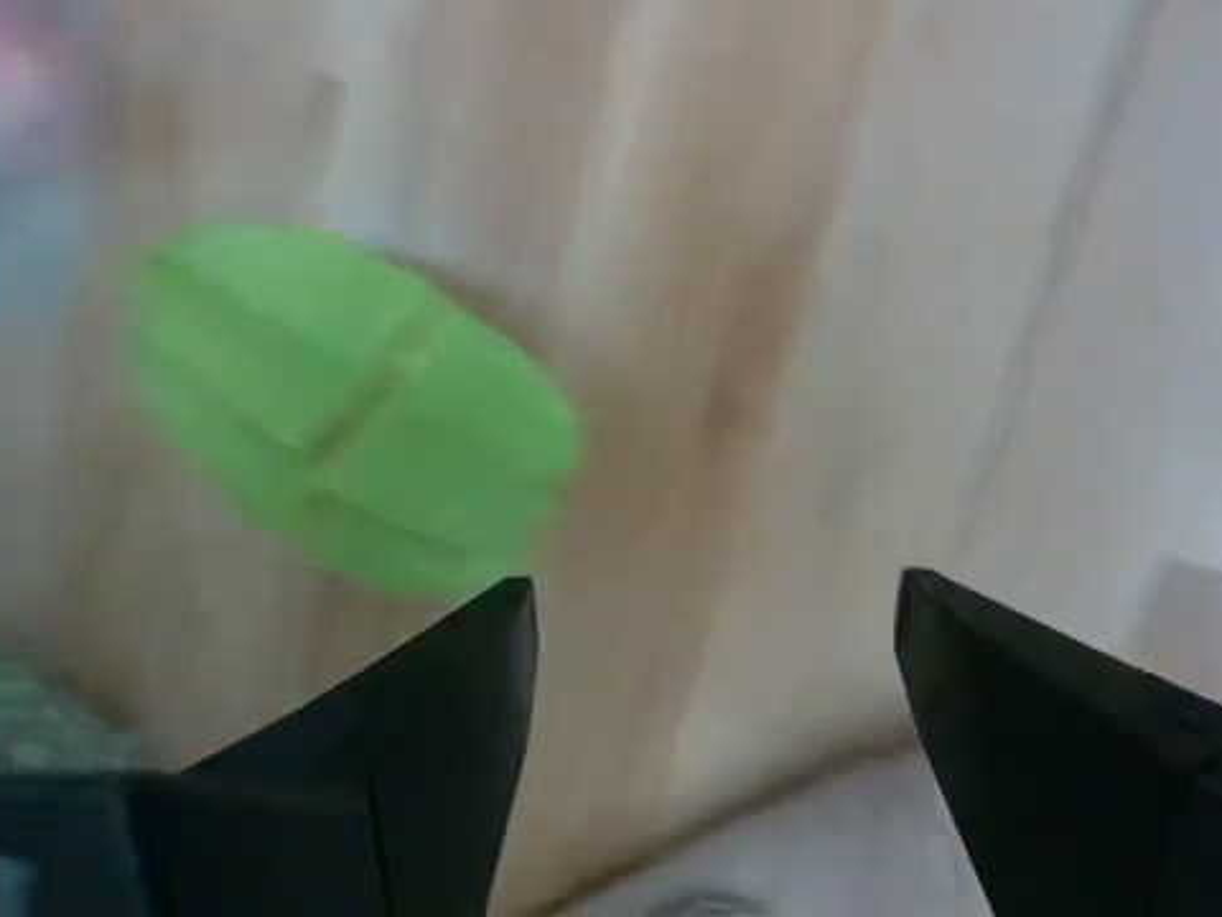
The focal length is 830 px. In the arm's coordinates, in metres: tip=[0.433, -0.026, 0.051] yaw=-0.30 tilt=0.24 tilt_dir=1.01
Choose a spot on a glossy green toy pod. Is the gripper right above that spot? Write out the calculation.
Glossy green toy pod: at (378, 424)
Where the gripper would land: (672, 531)
Error right in the image: about -0.046 m
Error up in the image: about 0.024 m
Image right, in the arm's axes = (cos(yaw), sin(yaw)) = (cos(-0.30), sin(-0.30)) = (0.955, -0.296)
Image up, in the arm's axes = (-sin(yaw), cos(yaw)) = (0.296, 0.955)
Move = error right * image right + error up * image up = -0.046 * (0.955, -0.296) + 0.024 * (0.296, 0.955) = (-0.037, 0.037) m
Goal = tip + move = (0.433, -0.026) + (-0.037, 0.037) = (0.396, 0.011) m
Distance to move = sqrt((-0.037)^2 + 0.037^2) = 0.052 m
Lined up (within 0.02 m)? 0.052 >= 0.02, so no
